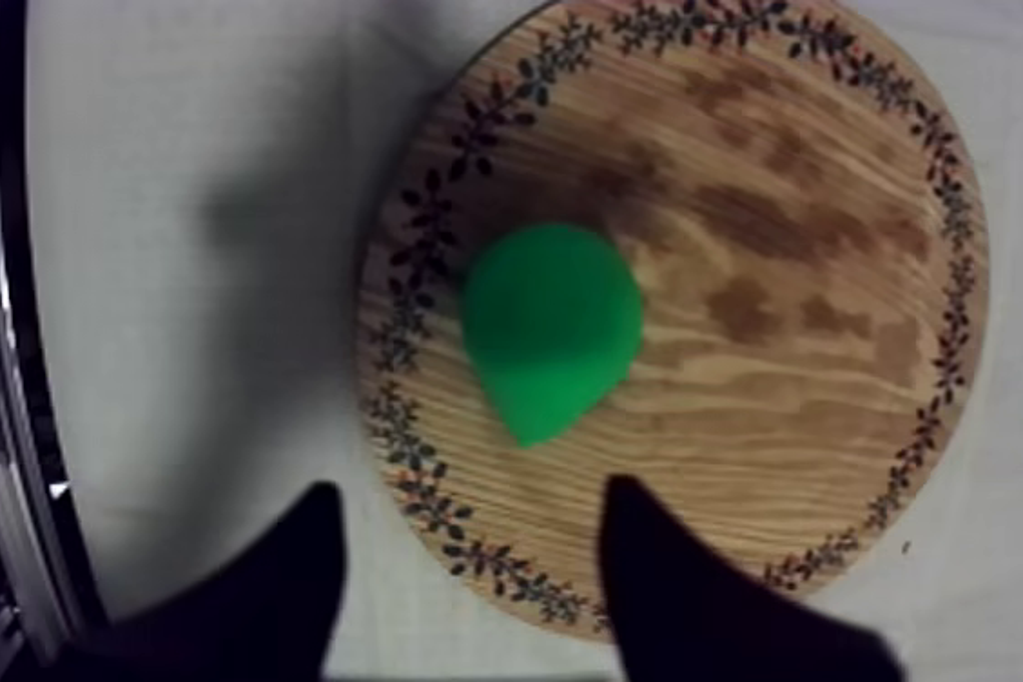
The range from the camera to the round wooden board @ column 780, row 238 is 11.0 inches.
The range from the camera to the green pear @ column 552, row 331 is 8.9 inches.
